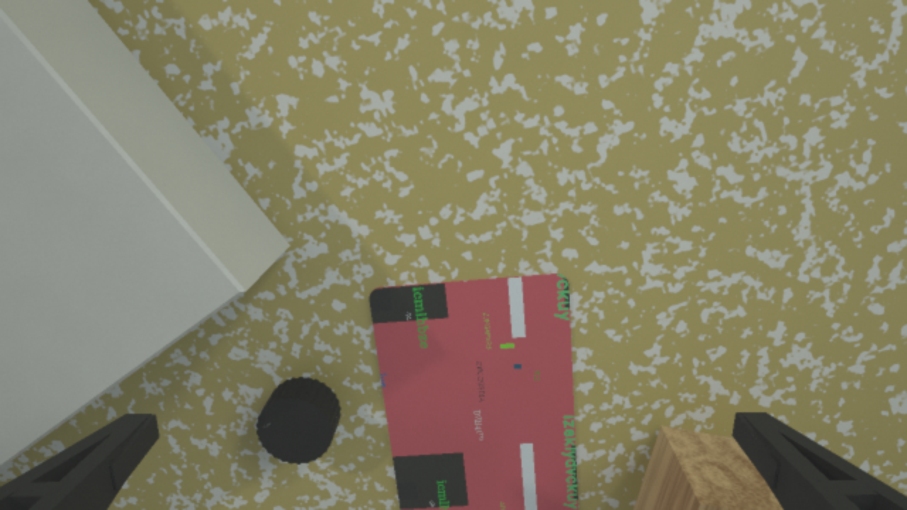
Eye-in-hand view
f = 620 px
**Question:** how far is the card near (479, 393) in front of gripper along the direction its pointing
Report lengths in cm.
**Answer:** I'd say 6 centimeters.

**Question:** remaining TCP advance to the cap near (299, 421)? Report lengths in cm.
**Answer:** About 5 centimeters.

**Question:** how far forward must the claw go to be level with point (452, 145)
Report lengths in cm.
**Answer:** 6 centimeters or so.

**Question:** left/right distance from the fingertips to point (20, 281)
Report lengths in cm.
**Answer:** 9 centimeters to the left, roughly.

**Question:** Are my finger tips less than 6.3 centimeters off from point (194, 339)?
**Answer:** No

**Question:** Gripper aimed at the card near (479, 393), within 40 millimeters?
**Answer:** Yes

